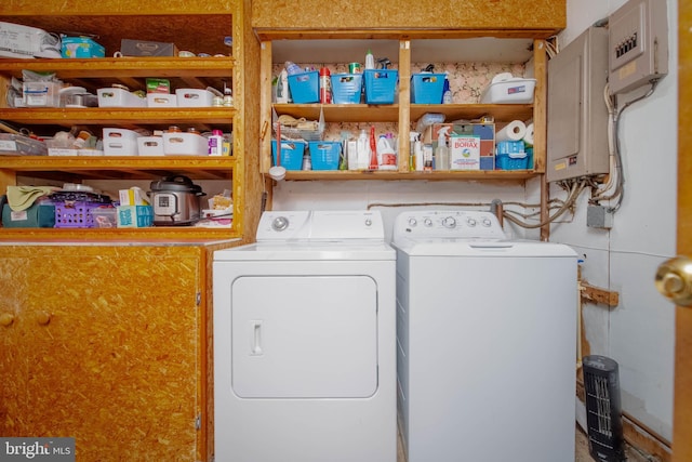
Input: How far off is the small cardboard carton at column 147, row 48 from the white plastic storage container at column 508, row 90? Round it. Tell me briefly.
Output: Somewhere around 1.8 m.
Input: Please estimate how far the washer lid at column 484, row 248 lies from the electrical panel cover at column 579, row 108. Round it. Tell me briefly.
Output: roughly 0.8 m
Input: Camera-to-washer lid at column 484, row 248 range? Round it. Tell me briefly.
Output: 1.2 m or so.
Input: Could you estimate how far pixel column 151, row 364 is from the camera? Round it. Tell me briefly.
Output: Maybe 1.3 m.
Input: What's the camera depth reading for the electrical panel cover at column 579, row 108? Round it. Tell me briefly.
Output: Maybe 1.5 m.
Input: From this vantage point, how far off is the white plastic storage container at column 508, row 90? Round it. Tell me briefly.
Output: 1.7 m, roughly.
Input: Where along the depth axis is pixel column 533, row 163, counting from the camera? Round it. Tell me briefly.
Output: I'd estimate 1.8 m.
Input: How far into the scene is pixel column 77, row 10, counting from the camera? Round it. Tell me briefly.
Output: Somewhere near 1.6 m.
